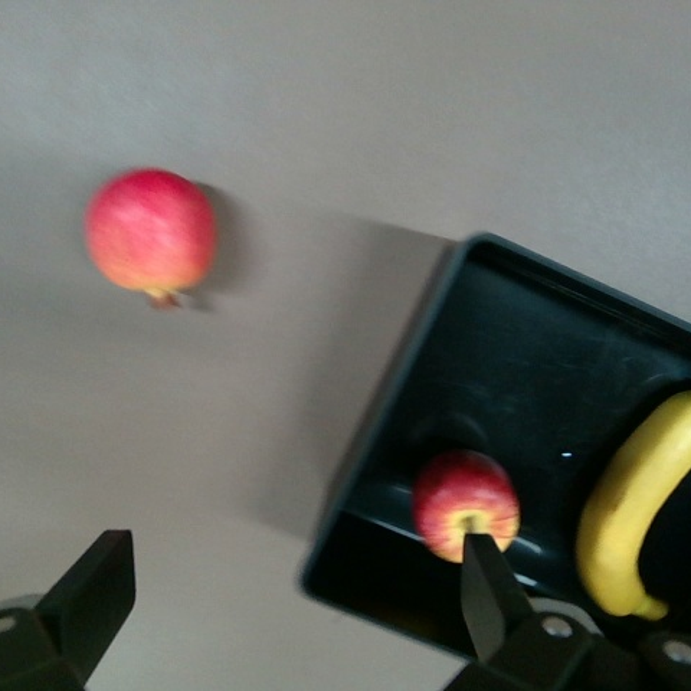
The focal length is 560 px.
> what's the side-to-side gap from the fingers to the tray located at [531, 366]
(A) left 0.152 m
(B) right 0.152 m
(B) right 0.152 m
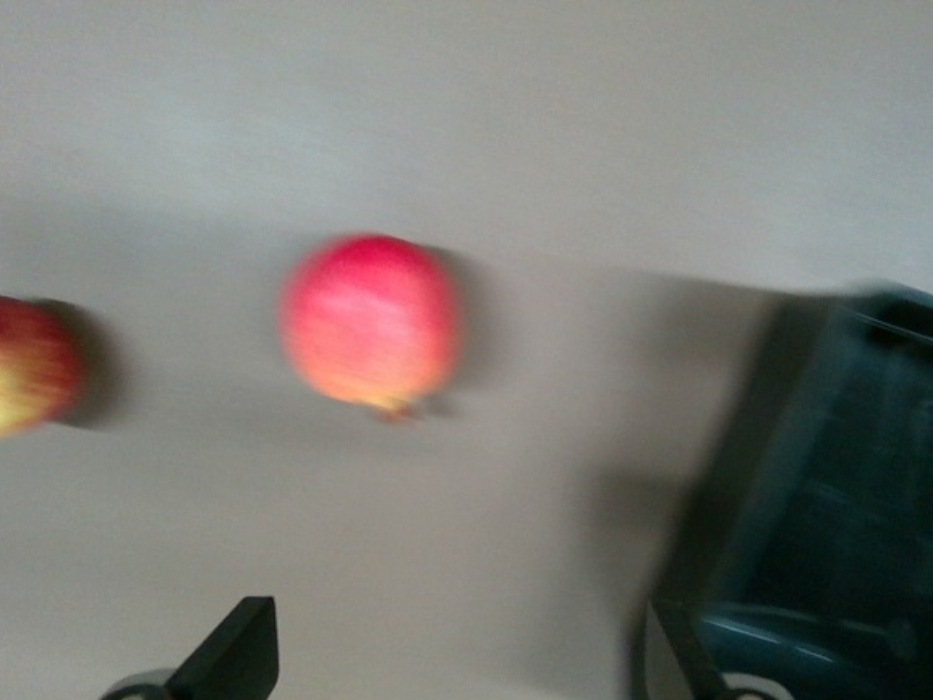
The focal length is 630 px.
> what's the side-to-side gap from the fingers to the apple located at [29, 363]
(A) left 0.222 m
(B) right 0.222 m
(A) left 0.222 m
